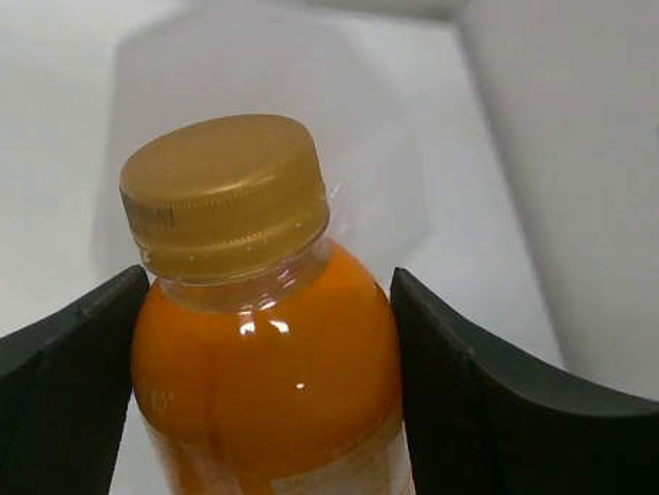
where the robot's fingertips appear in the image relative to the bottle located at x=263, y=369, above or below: above
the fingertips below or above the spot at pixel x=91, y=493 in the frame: above
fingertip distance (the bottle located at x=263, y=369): 4.3 cm
